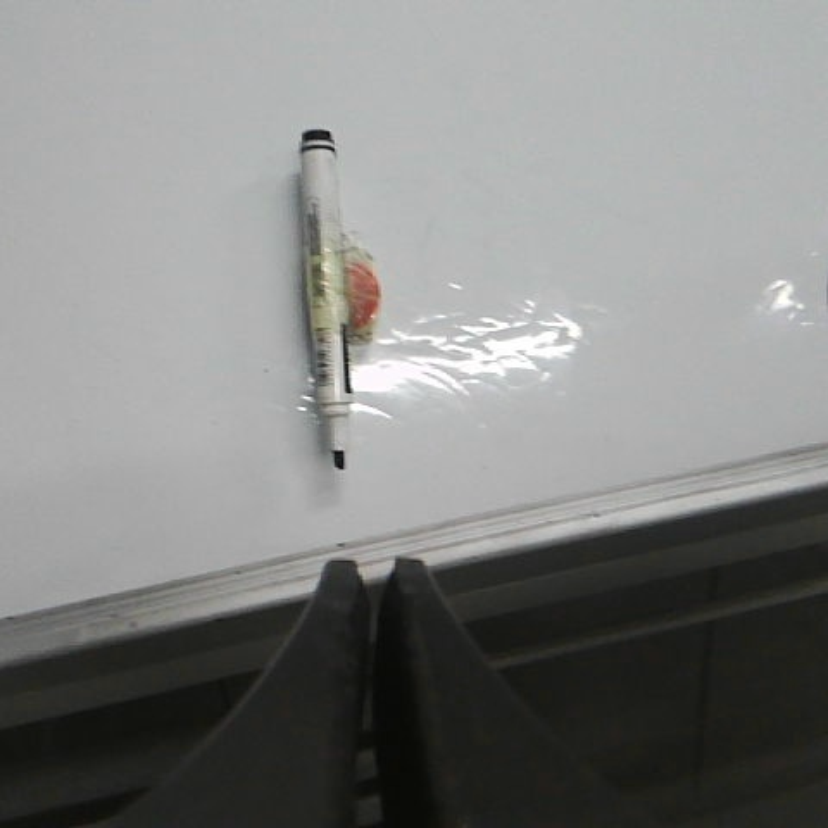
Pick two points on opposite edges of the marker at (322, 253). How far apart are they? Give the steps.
True size ~ 13.6 cm
Opposite edges: (313, 129), (340, 468)
Apparent size = sqrt((340 - 313)**2 + (468 - 129)**2) = 340 px
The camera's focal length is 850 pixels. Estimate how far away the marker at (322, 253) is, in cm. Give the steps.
Distance from the camera = focal length * true size / apparent size = 850 * 13.6 / 340 = 34.0 cm
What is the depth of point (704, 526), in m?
0.385
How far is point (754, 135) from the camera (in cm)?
38.6
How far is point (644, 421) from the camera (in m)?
0.377
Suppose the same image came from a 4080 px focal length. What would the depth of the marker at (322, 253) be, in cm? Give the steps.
Distance from the camera = focal length * true size / apparent size = 4080 * 13.6 / 340 = 163.2 cm
